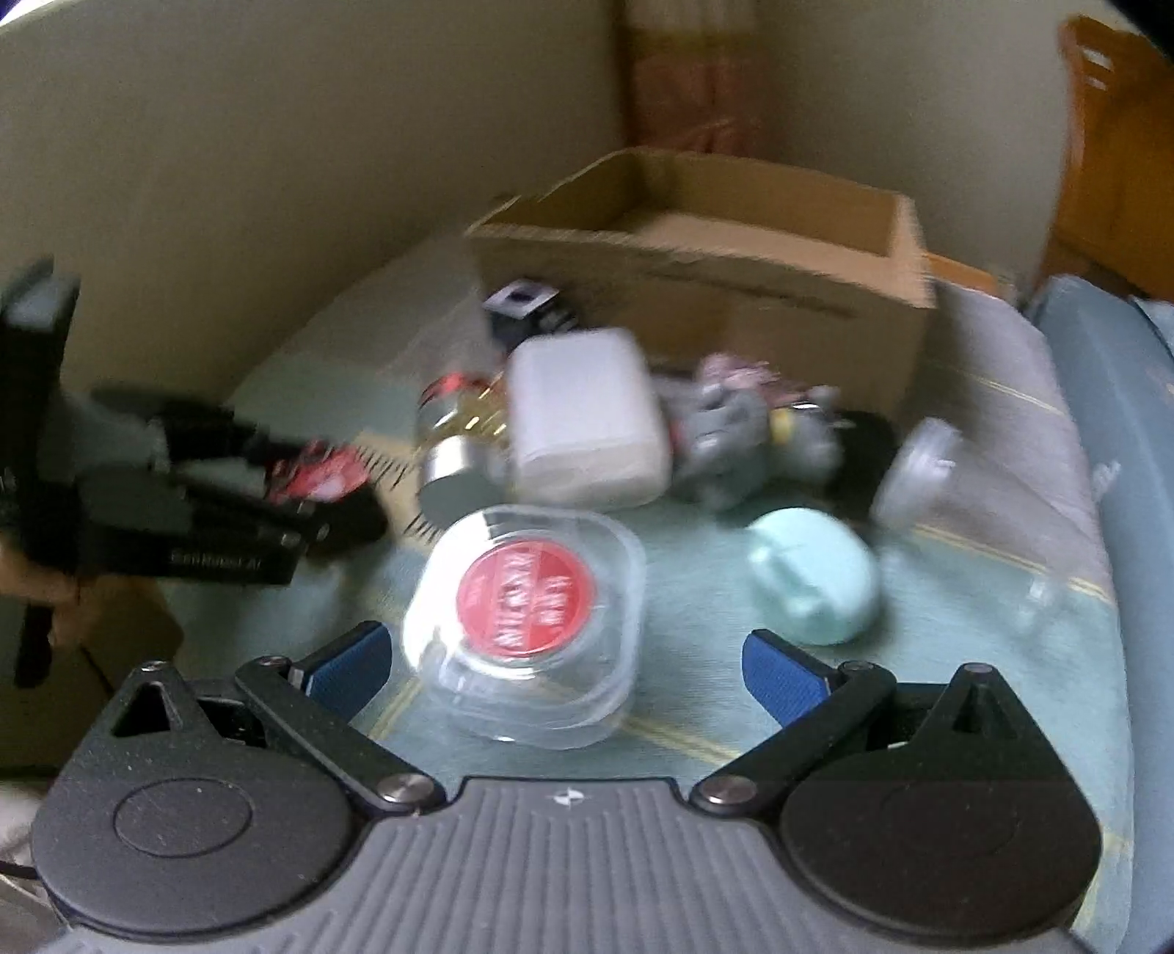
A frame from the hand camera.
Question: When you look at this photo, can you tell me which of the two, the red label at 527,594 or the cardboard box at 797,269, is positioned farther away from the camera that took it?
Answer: The cardboard box is deeper.

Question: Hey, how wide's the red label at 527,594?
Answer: Somewhere near 0.043m.

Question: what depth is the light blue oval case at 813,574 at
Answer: It's roughly 0.182m from the lens.

